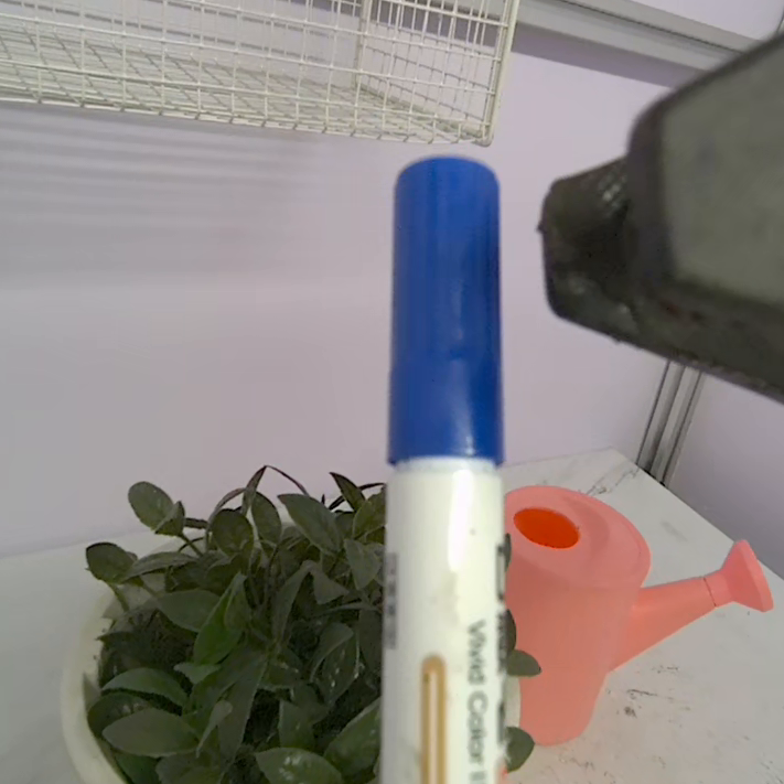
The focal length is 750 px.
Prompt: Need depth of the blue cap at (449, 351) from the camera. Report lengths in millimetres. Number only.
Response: 76

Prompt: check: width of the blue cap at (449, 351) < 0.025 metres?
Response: yes

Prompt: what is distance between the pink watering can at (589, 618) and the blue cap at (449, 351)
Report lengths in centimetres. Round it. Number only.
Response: 36

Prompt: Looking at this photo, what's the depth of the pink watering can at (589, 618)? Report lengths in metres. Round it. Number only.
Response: 0.41

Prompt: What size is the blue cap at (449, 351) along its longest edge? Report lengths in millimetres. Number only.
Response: 30

